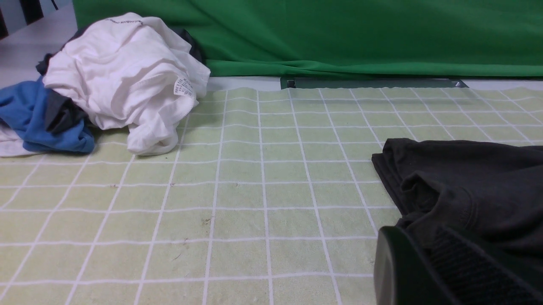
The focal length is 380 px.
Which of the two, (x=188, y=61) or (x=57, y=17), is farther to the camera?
(x=57, y=17)

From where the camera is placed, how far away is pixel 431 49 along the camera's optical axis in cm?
62.3

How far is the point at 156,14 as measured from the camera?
596 millimetres

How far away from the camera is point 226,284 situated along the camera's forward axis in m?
0.28

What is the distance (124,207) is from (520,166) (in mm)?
401

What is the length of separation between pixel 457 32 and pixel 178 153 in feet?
1.56

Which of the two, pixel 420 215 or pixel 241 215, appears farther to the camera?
pixel 241 215

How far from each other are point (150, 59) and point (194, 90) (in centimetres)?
7.3

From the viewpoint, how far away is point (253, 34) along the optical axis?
0.60m

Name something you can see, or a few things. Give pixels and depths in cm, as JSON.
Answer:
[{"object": "blue cloth", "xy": [37, 123], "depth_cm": 40.4}]

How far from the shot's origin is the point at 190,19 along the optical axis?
1.964 feet

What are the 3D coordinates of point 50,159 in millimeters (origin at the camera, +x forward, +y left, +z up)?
(413, 238, -3)

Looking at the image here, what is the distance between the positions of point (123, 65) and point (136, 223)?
205mm

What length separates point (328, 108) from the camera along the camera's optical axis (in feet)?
1.77

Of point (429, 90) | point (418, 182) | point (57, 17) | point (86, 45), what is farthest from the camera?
point (57, 17)

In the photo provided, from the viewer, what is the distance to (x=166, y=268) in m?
0.29

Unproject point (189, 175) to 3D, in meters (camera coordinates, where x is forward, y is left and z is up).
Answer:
(0.396, 0.086, -0.019)

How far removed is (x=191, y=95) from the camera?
45.8 centimetres
